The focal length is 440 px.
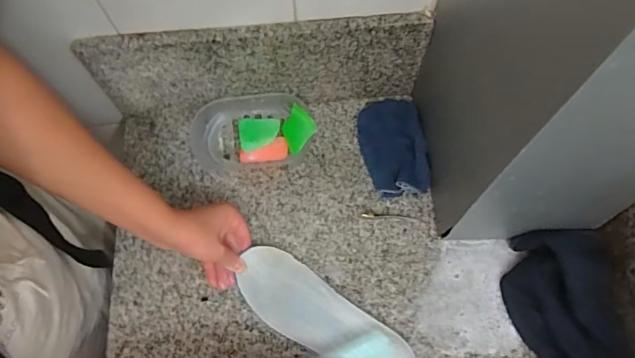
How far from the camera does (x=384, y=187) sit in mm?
589

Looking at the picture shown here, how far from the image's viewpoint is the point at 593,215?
48.6 cm

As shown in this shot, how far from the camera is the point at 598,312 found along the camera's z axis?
498 mm

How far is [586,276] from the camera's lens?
51.0cm

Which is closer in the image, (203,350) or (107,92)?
(203,350)

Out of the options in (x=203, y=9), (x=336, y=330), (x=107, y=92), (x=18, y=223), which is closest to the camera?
(x=18, y=223)

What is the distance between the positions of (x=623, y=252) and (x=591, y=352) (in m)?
0.116

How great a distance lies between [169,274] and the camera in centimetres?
54.9

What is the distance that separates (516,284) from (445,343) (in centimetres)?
11.3

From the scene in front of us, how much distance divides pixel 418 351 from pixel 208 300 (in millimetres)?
257

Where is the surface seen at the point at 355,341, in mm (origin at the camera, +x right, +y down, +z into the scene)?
(43, 183, 496)

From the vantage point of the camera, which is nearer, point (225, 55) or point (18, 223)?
point (18, 223)

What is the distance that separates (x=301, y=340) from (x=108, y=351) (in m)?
0.226

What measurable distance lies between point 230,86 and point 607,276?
513 mm

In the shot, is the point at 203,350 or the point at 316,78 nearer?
the point at 203,350

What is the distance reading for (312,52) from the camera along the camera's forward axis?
53.5 centimetres

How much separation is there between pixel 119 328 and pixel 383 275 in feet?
1.065

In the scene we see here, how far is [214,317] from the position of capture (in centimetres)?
53.1

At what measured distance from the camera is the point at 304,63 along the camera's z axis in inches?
21.80

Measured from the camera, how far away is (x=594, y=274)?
0.510 meters

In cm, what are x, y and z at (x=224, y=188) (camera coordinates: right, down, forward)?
(-12.5, 1.2, 59.3)

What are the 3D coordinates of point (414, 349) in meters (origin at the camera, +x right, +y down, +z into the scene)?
(0.113, 0.198, 0.512)

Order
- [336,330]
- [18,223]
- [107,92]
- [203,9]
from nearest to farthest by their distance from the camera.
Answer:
[18,223] < [336,330] < [107,92] < [203,9]
